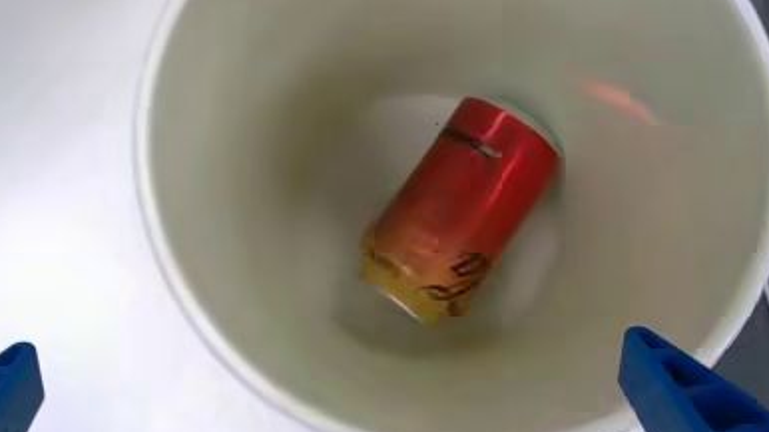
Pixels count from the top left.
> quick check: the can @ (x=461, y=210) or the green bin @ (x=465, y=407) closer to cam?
green bin
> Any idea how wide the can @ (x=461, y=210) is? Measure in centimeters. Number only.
6.3
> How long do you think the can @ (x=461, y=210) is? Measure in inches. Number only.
4.6
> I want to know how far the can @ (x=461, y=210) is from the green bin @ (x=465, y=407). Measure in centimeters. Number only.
14.1
